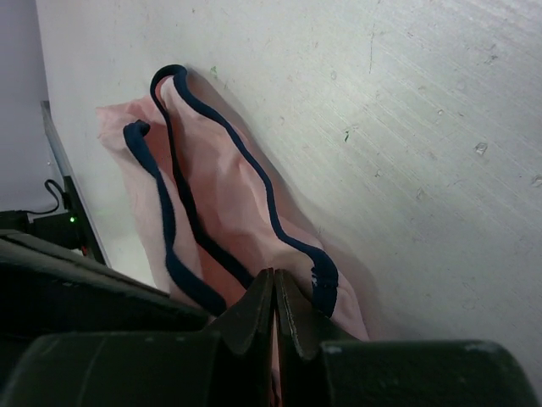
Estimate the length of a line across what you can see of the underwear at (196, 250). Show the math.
Actual size ≈ 6.6 cm
Edges: (154, 280), (274, 195)
Apparent size = √((274 - 154)² + (280 - 195)²) = 147 px
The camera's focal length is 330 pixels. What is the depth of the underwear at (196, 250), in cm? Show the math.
Distance = focal length · actual size / apparent size = 330 · 6.6 / 147 = 14.8 cm
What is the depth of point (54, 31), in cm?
44.2
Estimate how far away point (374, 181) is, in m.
0.10
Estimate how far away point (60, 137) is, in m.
0.59
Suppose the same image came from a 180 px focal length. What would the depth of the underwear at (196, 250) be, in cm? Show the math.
Distance = focal length · actual size / apparent size = 180 · 6.6 / 147 = 8.1 cm
